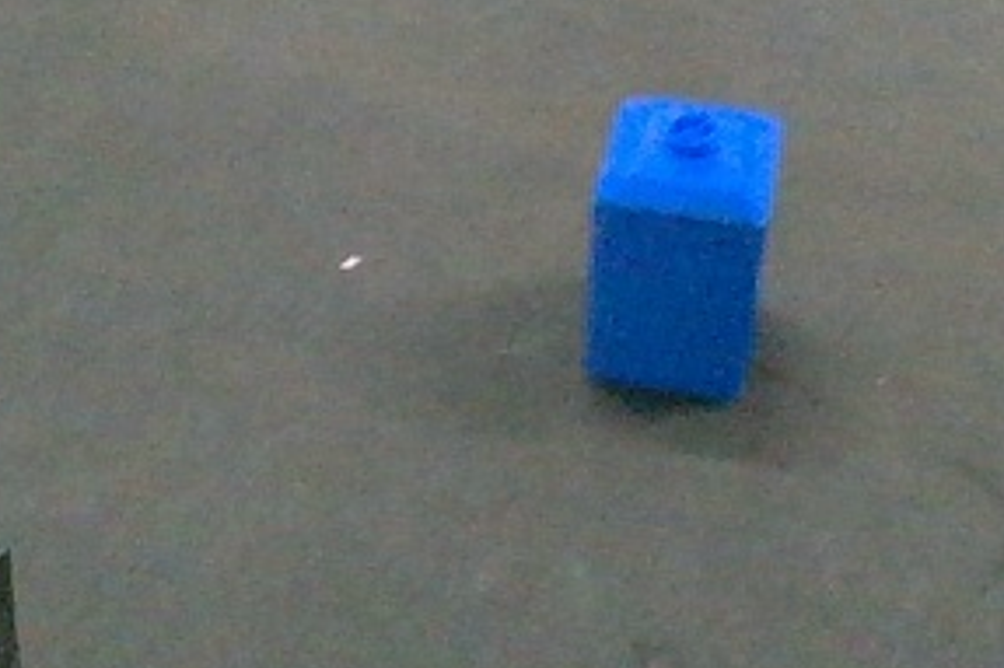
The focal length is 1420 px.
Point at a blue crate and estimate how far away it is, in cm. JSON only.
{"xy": [687, 173], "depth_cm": 36.7}
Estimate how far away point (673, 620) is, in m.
0.35
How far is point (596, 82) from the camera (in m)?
0.53
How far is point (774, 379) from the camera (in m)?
0.41
